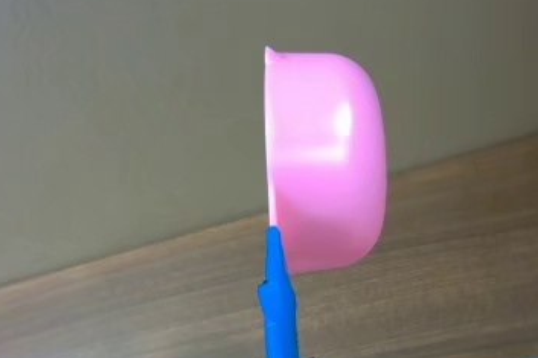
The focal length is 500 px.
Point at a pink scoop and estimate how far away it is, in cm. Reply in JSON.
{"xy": [325, 130], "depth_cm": 12.8}
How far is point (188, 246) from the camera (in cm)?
63.0
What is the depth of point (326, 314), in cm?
50.2
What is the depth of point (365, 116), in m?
0.132
